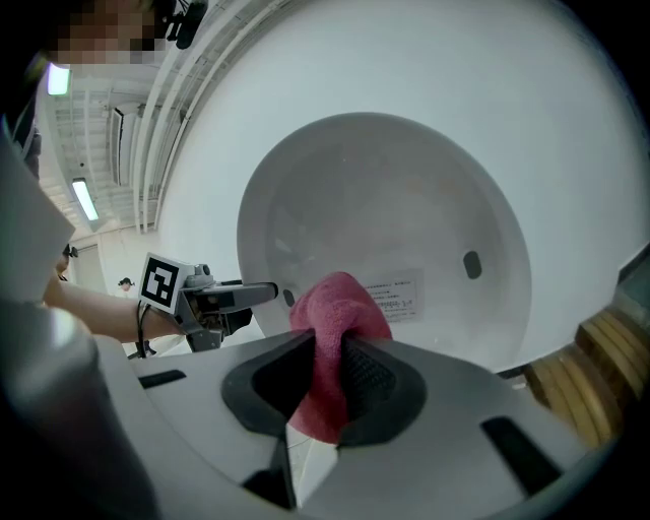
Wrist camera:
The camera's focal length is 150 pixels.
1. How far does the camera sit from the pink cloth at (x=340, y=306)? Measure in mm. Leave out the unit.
103
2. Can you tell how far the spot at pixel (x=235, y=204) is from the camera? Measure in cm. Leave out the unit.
83.0
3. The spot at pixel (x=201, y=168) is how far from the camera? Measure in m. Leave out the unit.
0.963
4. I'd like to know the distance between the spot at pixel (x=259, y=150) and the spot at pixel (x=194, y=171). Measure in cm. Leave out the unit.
96.6
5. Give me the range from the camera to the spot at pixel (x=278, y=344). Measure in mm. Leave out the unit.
77
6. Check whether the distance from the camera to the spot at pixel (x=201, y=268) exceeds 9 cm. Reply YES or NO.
YES
